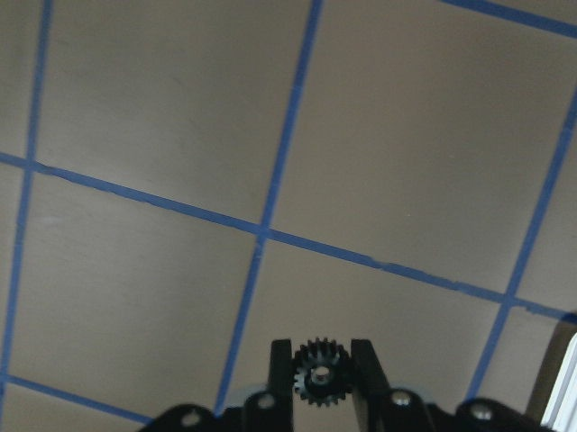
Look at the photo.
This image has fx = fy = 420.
Prompt: please estimate depth for point (431,151)
A. 79.0 cm
B. 37.5 cm
Response: B.

Prompt: Work out how far point (120,62) is from the camera's viewpoint.
A. 38.4 cm
B. 59.4 cm
Response: A.

Prompt: Need depth of point (103,53) from the camera.
A. 38.4 cm
B. 73.3 cm
Response: A.

Prompt: what is distance of point (196,223) to the camera
A. 25.1 cm
B. 15.5 cm
C. 65.9 cm
D. 40.7 cm
Response: D.

Prompt: Depth of point (59,373) from the viewer?
A. 45.2 cm
B. 21.1 cm
Response: A.

Prompt: Let me know the depth of point (113,299).
A. 65.6 cm
B. 43.0 cm
C. 28.1 cm
Response: B.

